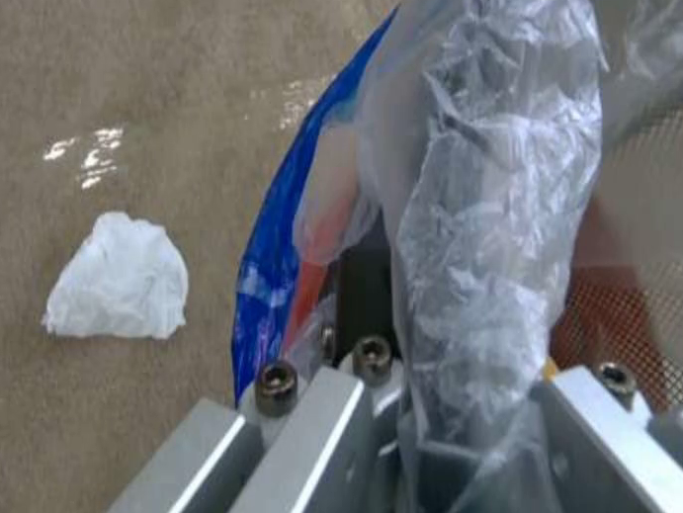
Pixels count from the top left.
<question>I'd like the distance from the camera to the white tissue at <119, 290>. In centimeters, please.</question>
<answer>42.4 cm</answer>
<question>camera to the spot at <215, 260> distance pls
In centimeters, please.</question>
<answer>49.0 cm</answer>
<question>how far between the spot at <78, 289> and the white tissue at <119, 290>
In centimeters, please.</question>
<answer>3.1 cm</answer>
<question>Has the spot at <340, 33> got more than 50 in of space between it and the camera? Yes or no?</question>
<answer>No</answer>
